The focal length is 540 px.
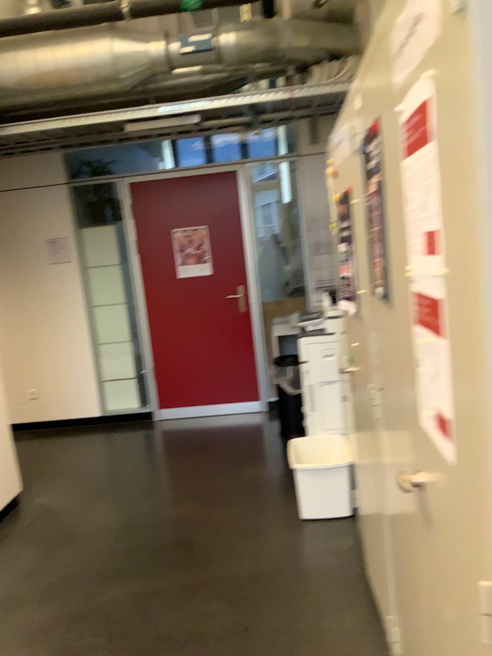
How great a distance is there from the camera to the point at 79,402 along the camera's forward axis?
16.1 feet

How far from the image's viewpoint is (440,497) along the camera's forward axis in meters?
0.97

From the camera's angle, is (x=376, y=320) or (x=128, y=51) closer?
(x=376, y=320)

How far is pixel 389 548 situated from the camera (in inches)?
67.8

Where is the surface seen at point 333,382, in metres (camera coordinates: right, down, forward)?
(0.52, 0.36, 3.18)

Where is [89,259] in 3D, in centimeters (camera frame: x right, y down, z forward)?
(-139, -55, 485)

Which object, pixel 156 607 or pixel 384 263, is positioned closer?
pixel 384 263

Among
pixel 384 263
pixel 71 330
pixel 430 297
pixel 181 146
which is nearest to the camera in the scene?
pixel 430 297

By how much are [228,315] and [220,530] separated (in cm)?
221

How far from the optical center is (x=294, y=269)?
4.77 meters

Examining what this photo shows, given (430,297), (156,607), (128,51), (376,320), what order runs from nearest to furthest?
(430,297)
(376,320)
(156,607)
(128,51)

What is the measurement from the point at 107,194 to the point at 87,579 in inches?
130

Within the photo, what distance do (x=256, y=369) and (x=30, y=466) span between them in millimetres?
1969

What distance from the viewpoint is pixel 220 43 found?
3.31 metres

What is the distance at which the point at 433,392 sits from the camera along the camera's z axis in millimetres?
937

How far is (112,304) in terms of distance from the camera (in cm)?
491

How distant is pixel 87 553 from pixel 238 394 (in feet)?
7.49

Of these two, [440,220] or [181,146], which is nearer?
[440,220]

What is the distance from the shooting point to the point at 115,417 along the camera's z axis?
4977 millimetres

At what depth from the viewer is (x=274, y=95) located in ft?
11.0

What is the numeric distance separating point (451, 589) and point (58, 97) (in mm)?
3500

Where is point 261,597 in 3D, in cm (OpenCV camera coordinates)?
(7, 116, 227)

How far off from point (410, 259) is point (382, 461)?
948 mm
